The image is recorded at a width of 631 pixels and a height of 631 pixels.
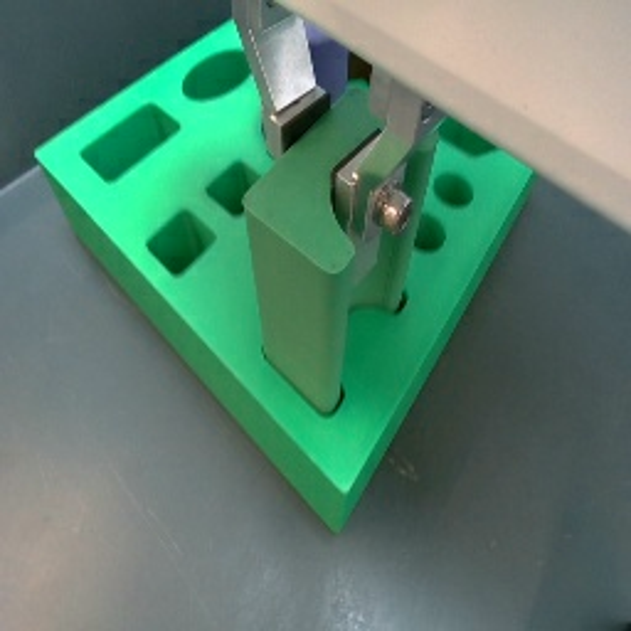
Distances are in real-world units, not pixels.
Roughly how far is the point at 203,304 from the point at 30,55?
22.6 centimetres

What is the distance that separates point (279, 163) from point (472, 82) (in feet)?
0.227

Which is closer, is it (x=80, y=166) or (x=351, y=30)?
(x=351, y=30)

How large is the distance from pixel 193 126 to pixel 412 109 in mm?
174

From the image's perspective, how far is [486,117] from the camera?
68mm

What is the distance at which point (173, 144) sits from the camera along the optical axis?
0.227 meters

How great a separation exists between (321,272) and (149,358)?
0.149m

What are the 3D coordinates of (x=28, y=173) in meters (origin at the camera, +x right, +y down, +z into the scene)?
(-0.212, -0.080, 0.288)

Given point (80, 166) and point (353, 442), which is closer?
point (353, 442)

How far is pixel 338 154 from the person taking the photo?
0.126 meters

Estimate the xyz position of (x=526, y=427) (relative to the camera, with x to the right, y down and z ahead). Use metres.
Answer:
(0.115, 0.045, 0.202)

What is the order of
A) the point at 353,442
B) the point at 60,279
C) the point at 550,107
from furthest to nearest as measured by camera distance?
the point at 60,279, the point at 353,442, the point at 550,107

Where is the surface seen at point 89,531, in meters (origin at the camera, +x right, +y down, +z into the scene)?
(-0.102, 0.076, 0.178)

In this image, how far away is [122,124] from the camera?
240 millimetres

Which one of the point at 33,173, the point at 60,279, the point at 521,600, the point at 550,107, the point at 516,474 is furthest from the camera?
the point at 33,173

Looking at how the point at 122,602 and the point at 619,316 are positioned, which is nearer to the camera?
the point at 122,602

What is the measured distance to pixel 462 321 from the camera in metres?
0.231

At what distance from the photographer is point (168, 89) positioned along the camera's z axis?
25.3 centimetres

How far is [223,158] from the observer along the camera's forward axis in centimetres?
22.0

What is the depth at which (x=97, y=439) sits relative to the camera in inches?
7.78

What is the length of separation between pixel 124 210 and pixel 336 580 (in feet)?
0.567

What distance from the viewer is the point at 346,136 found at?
129 millimetres

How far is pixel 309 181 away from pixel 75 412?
0.166 metres
